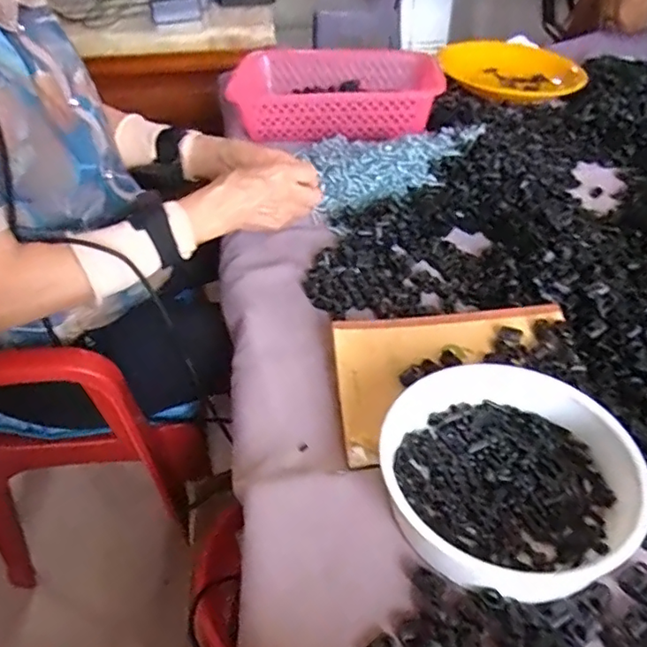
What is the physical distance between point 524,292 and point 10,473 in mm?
633

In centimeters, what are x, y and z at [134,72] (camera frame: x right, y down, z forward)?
(-48.2, -64.0, 145.3)

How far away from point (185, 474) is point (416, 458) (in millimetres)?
394

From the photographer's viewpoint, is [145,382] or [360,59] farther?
[360,59]

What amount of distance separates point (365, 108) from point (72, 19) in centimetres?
107.9

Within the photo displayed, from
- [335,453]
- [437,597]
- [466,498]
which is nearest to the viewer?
[437,597]

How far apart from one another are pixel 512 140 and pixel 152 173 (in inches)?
18.59

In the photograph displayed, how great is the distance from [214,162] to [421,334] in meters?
0.366

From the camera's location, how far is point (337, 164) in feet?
2.456

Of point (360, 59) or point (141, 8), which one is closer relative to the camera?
point (360, 59)

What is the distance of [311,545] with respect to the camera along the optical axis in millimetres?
366

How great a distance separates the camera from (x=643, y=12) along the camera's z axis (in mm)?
1051

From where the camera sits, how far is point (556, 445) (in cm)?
41.4

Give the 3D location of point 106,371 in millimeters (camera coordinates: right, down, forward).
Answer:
(-216, 48, 567)

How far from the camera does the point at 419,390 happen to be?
420mm

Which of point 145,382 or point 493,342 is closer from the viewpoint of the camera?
point 493,342

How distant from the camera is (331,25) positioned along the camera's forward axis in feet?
6.612

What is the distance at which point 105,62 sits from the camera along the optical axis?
4.645 ft

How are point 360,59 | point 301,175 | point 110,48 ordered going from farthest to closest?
point 110,48, point 360,59, point 301,175

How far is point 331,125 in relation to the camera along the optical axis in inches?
31.92

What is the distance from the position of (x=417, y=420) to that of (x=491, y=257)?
0.250 meters

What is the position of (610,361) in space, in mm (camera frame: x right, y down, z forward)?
(239, 31, 474)

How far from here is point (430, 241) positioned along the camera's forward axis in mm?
643
